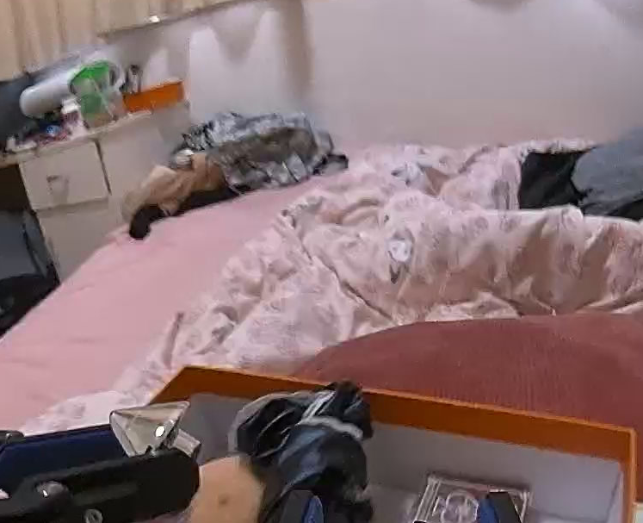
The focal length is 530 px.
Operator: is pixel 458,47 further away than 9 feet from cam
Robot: no
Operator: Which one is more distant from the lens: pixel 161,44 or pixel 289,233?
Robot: Comparing how far pixel 161,44 and pixel 289,233 are from the camera, the farther is pixel 161,44.
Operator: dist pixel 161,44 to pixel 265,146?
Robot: distance from pixel 161,44 to pixel 265,146 is roughly 1.9 feet
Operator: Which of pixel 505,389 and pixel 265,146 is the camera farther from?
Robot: In this photo, of pixel 505,389 and pixel 265,146, the more distant one is pixel 265,146.
